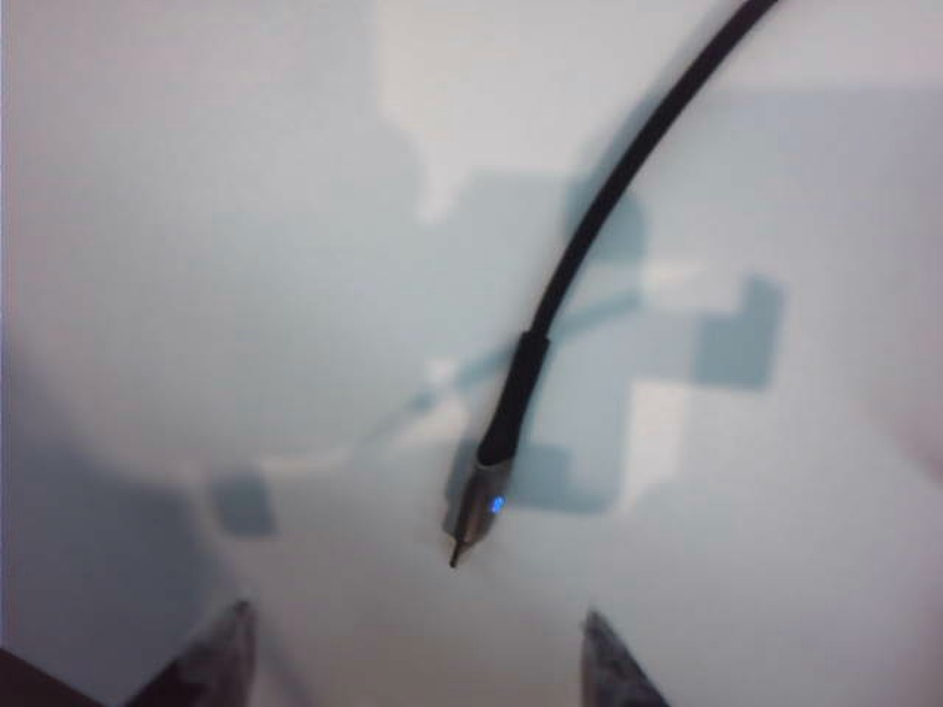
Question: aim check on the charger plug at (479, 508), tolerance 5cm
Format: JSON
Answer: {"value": true}

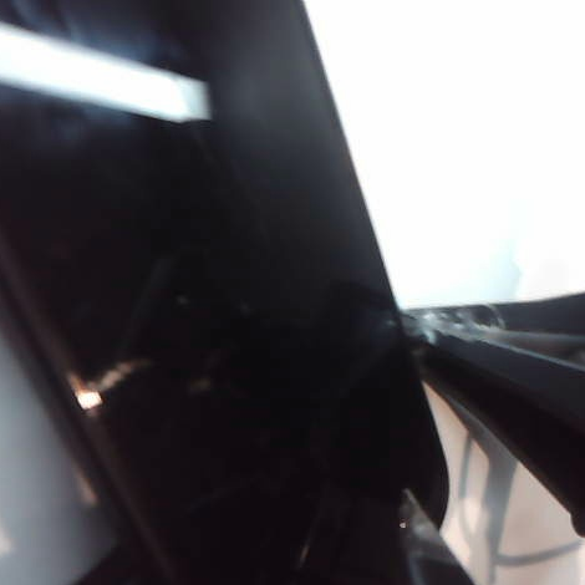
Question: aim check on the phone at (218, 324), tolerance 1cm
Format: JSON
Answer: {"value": false}

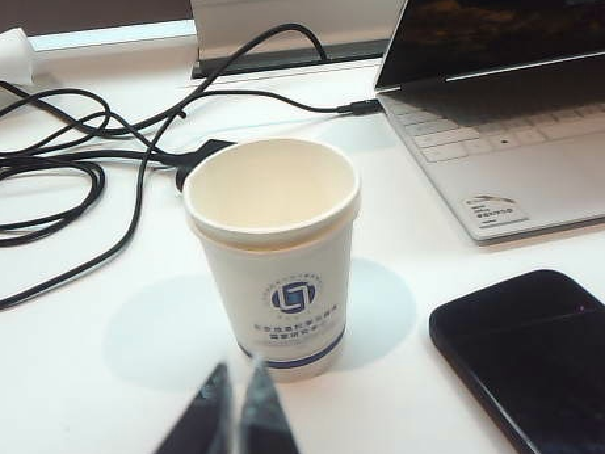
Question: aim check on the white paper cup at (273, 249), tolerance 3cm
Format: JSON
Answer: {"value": false}

